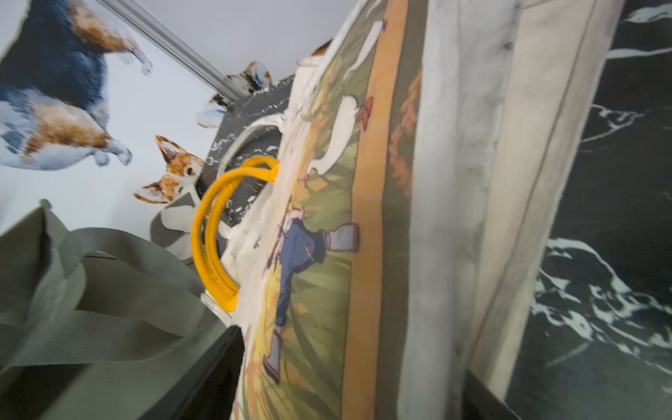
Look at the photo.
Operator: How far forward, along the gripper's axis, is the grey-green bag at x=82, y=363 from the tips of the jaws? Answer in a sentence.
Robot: It's 0.068 metres.
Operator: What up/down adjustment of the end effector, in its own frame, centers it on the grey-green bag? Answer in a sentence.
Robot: I'd say 0.131 metres down.
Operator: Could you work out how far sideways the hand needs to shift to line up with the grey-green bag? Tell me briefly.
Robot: About 0.226 metres left.
